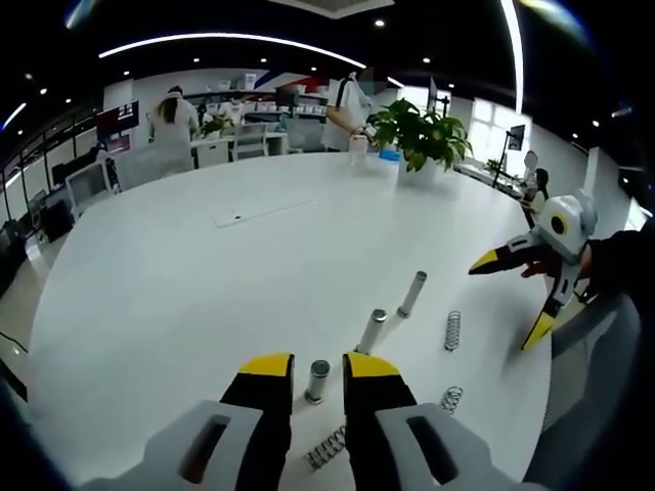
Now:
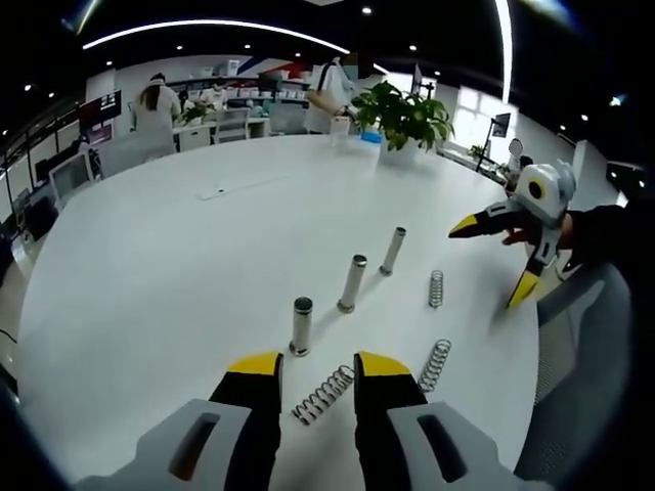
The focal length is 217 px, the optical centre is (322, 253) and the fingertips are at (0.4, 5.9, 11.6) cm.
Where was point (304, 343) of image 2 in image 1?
[319, 392]
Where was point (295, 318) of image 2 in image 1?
[311, 379]
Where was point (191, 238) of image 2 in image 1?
[207, 271]
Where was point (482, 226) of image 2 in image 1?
[503, 262]
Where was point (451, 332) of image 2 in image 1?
[464, 377]
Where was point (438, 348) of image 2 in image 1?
[450, 395]
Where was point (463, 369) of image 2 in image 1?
[472, 413]
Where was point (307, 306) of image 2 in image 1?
[324, 370]
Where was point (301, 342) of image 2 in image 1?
[316, 391]
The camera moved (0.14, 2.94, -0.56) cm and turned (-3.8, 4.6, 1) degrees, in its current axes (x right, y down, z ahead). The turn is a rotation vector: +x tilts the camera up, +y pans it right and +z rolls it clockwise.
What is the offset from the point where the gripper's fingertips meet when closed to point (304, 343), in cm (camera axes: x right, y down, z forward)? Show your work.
Match in image 1: (319, 392)
Lens distortion: too large to triangulate
Depth ~ 14.6 cm
Right of the camera ~ -1.3 cm
Down from the camera ~ 6.4 cm
Offset = (right, down, depth) - fingertips = (-1.3, 6.4, 14.6) - (0.4, 5.9, 11.6) = (-1.7, 0.5, 3.0) cm
Between the fingers? no
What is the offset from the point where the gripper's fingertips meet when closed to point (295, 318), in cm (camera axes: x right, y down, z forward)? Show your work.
Match in image 1: (311, 379)
Lens distortion: too large to triangulate
Depth ~ 12.7 cm
Right of the camera ~ -1.7 cm
Down from the camera ~ 3.9 cm
Offset = (right, down, depth) - fingertips = (-1.7, 3.9, 12.7) - (0.4, 5.9, 11.6) = (-2.1, -2.0, 1.1) cm
Between the fingers? no
